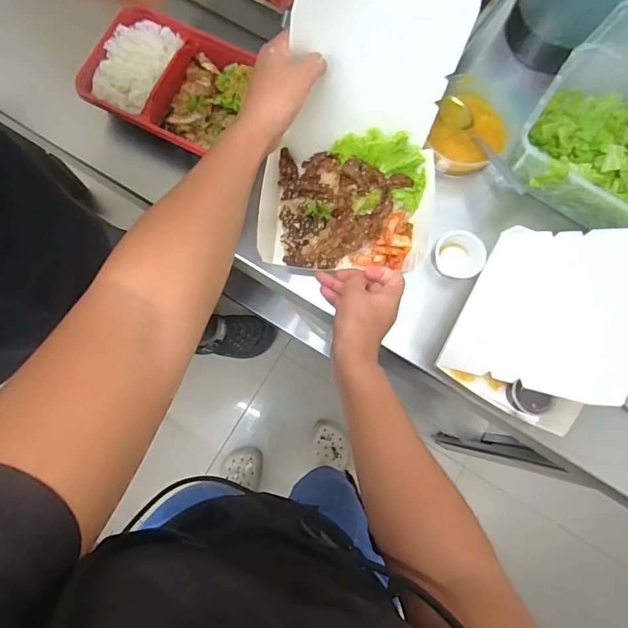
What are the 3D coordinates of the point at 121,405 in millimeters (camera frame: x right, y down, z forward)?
(-99, 47, 221)

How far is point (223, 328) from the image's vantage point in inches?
47.84

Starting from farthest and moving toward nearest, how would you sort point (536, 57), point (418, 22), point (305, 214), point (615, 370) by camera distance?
1. point (536, 57)
2. point (305, 214)
3. point (418, 22)
4. point (615, 370)

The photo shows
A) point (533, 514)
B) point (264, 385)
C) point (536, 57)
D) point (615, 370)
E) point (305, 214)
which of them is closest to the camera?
point (615, 370)

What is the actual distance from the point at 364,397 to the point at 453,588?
0.153 meters

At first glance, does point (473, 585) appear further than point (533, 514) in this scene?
No

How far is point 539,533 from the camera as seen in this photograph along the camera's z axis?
56.85 inches

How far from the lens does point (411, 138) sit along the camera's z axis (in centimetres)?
50.9

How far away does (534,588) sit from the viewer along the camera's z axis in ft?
4.654

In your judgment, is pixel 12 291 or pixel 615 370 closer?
pixel 615 370

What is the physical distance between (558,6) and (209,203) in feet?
1.581

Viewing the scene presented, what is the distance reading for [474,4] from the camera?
0.395 m

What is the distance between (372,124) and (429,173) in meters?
0.083

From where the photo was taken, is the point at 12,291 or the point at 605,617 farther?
the point at 605,617

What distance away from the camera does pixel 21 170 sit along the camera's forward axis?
0.418m

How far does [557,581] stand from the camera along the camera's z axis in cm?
137.9

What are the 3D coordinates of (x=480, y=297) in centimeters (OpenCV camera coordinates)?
(17.4, -1.5, 49.1)

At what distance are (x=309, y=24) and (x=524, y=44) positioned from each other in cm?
34.7

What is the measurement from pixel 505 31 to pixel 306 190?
0.361 metres

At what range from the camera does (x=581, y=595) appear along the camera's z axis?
1.334 meters

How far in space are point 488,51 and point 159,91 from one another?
1.503 ft

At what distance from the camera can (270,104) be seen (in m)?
0.384

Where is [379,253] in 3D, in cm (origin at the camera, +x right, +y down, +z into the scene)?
(7.1, -6.6, 51.3)
